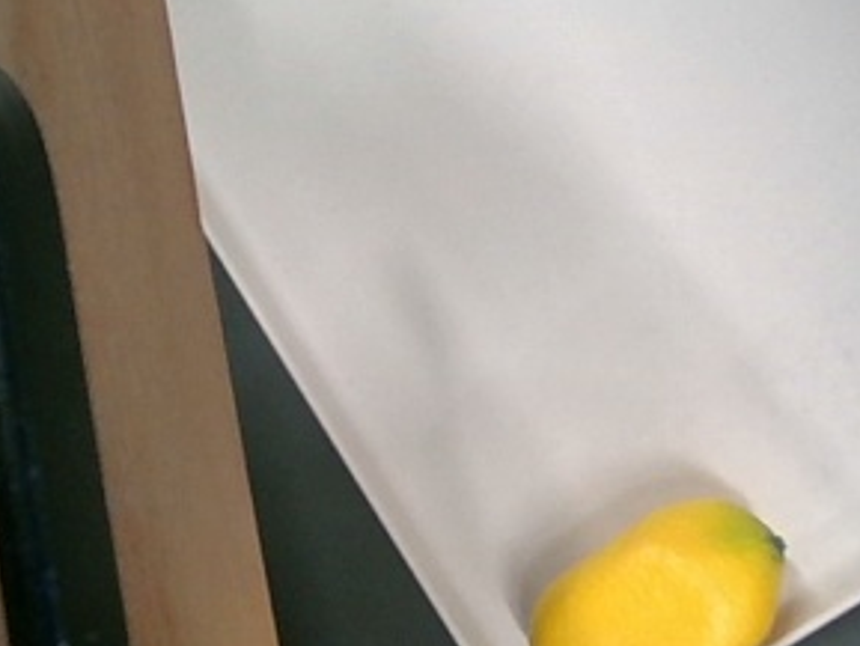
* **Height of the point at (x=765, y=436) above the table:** 0 cm
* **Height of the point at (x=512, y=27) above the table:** 0 cm
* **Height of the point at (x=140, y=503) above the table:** 20 cm
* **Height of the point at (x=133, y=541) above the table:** 20 cm
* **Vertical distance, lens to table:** 37 cm
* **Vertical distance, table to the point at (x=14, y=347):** 27 cm
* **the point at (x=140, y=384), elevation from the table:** 19 cm
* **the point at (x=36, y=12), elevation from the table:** 20 cm
